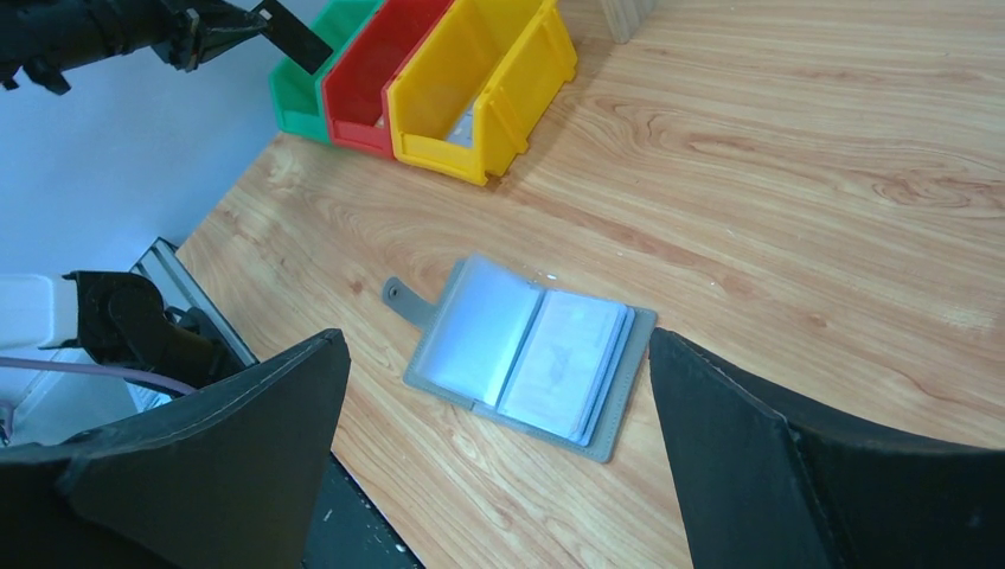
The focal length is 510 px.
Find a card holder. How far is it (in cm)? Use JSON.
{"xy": [472, 396], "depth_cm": 35.1}
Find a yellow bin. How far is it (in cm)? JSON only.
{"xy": [497, 74], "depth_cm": 41.0}
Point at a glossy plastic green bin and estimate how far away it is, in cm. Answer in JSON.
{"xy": [294, 123], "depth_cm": 62.0}
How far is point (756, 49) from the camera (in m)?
0.404
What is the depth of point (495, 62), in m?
0.539
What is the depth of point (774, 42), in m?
0.400
